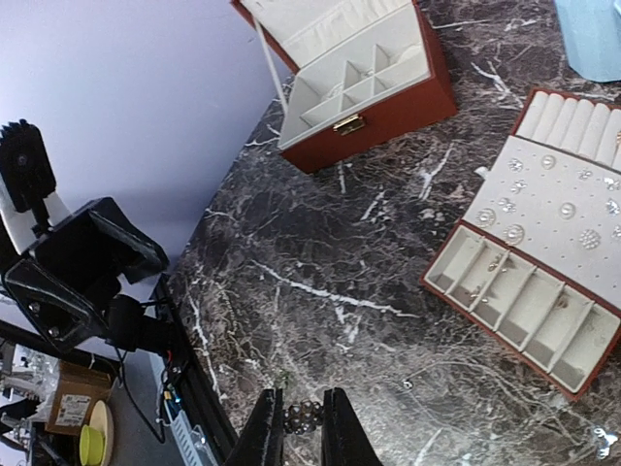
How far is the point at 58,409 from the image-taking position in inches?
24.68

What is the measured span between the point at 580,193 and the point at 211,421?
482 millimetres

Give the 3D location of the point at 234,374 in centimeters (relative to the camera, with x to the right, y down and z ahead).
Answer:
(-8.8, 18.4, 40.5)

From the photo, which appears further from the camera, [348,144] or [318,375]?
[348,144]

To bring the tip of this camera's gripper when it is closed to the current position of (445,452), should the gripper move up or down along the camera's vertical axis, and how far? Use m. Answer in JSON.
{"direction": "down", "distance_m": 0.111}

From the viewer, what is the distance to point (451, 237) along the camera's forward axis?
0.816 ft

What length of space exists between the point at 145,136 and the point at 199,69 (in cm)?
18.6

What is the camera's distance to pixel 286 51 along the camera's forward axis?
494 millimetres

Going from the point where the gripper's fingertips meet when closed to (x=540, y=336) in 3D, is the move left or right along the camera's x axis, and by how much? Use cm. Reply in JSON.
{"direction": "right", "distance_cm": 16.1}

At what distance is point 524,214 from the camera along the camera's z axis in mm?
209

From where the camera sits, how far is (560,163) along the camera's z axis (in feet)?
0.646

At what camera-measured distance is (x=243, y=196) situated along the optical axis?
0.589 metres

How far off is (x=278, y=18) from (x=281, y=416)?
0.538 m

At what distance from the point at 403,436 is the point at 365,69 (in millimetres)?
482

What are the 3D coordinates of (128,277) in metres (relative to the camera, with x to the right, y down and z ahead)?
(-0.132, 0.033, 0.229)

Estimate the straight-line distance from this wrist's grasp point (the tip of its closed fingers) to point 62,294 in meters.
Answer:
0.138

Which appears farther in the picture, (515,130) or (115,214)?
(515,130)

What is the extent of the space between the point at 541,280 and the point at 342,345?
19.2 centimetres

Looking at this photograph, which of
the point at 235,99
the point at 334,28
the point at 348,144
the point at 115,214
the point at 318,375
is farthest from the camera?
the point at 235,99

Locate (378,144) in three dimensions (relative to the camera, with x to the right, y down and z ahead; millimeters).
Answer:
(95, -109, 391)

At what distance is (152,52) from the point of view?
57.4cm

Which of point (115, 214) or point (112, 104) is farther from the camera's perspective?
point (112, 104)

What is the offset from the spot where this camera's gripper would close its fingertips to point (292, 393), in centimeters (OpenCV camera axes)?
(-1.0, 11.7, 23.0)

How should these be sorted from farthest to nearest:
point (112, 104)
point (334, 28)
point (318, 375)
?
point (112, 104)
point (334, 28)
point (318, 375)

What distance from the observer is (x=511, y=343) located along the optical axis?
0.599ft

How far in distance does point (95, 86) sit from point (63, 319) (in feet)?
1.879

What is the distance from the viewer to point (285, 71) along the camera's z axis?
2.421ft
